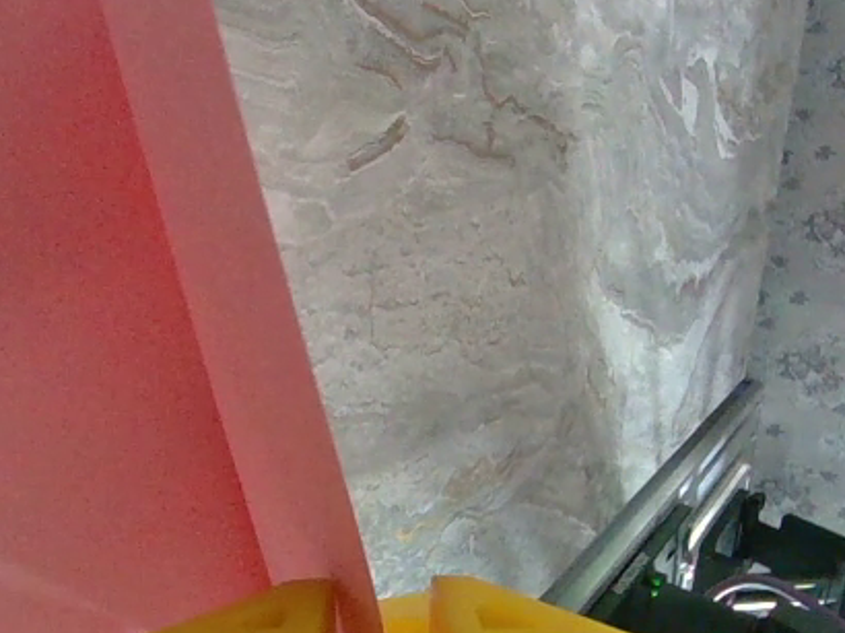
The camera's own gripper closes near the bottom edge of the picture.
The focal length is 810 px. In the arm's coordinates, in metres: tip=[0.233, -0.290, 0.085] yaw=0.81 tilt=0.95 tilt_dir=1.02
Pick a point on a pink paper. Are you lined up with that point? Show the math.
Pink paper: pixel (13, 421)
Where the gripper would land, going straight down: (71, 480)
Error right in the image ≈ -0.007 m
Error up in the image ≈ 0.011 m
Image right, in the arm's axes = (cos(yaw), sin(yaw)) = (cos(0.81), sin(0.81)) = (0.689, 0.724)
Image up, in the arm's axes = (-sin(yaw), cos(yaw)) = (-0.724, 0.689)
Move = error right * image right + error up * image up = -0.007 * (0.689, 0.724) + 0.011 * (-0.724, 0.689) = (-0.013, 0.003) m
Target = tip + move = (0.233, -0.290) + (-0.013, 0.003) = (0.220, -0.287) m
Distance to move = sqrt((-0.013)^2 + 0.003^2) = 0.013 m
Lined up (within 0.02 m)? 0.013 < 0.02, so yes
